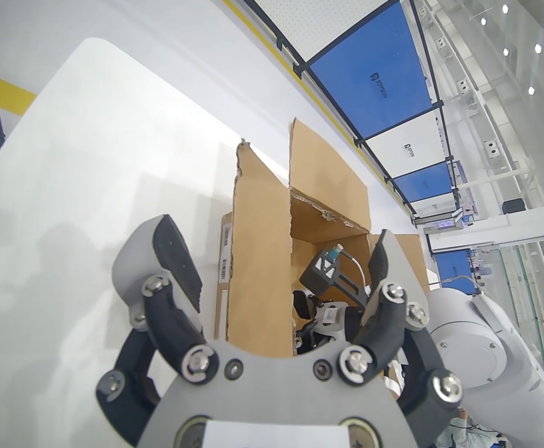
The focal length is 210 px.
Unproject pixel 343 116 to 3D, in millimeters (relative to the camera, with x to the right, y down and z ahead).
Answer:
(938, -1402, 2683)

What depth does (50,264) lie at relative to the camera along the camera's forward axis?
0.22 m

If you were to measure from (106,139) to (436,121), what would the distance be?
11.607 feet

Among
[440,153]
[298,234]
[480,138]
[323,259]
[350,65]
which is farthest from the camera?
[480,138]

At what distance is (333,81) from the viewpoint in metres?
2.26

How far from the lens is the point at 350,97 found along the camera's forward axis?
2413 millimetres

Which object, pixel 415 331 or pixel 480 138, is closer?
pixel 415 331

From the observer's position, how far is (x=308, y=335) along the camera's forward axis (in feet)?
0.97

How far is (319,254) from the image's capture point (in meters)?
0.28

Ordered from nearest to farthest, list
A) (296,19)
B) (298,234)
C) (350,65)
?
(298,234), (296,19), (350,65)

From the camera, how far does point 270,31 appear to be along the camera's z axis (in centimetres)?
189.5

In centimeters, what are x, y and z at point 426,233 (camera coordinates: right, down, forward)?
(407.4, 26.8, 534.5)

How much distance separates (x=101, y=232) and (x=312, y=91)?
8.729 feet

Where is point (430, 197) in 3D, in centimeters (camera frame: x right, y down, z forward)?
(340.9, -57.2, 432.4)

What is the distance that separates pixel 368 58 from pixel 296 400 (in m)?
2.75

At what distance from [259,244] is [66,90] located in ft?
1.08

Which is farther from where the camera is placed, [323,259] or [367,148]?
[367,148]

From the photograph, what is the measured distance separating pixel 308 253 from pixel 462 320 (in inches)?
14.31

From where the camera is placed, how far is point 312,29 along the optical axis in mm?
1812

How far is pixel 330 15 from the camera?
1685mm

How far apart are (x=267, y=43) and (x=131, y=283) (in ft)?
7.94

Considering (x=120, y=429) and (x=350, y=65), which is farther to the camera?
(x=350, y=65)

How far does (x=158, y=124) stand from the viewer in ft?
1.12
